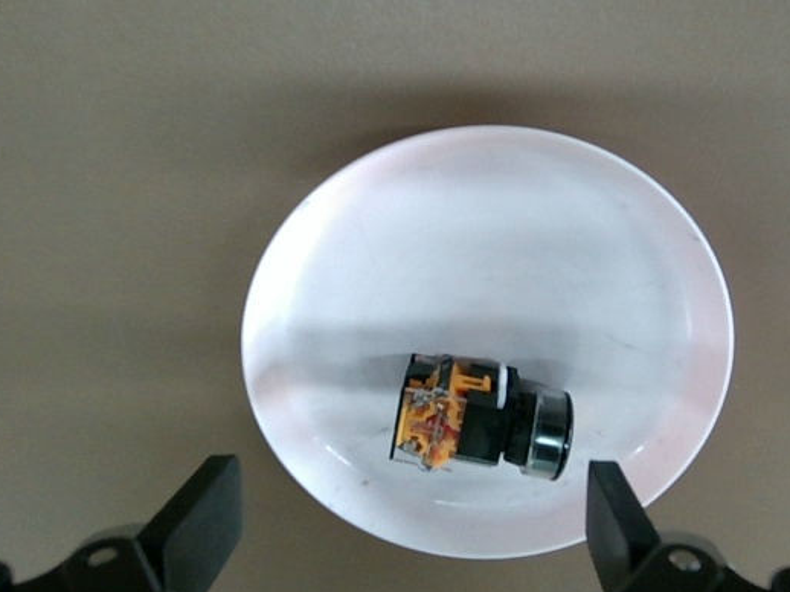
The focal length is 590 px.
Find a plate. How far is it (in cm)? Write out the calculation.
Position in the image: (517, 247)
Edges: (243, 342), (732, 342)
Size in pixels = 732 − 243 = 489 px
Actual size ≈ 18.2 cm
Depth = focal length × actual size ÷ size in pixels = 590 × 18.2 ÷ 489 = 22.0 cm
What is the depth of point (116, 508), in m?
0.270
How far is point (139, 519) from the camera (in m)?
0.273
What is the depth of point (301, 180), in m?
0.220
